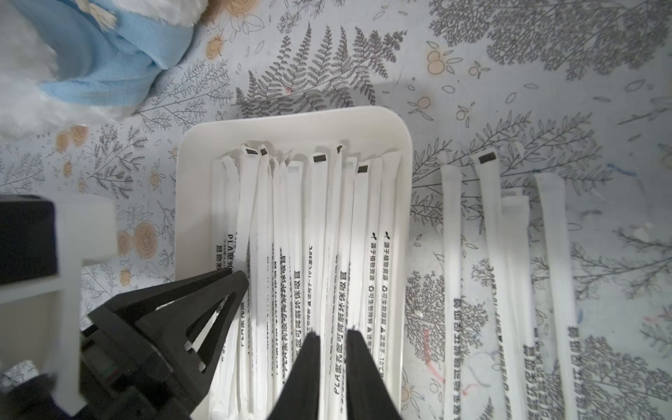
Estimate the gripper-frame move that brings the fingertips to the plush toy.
left: 0.187 m; up: 0.107 m; forward: 0.142 m
